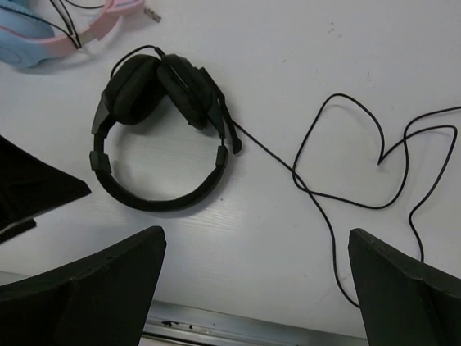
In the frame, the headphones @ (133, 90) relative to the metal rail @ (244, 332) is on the left.
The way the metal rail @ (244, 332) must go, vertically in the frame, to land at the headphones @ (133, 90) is up.
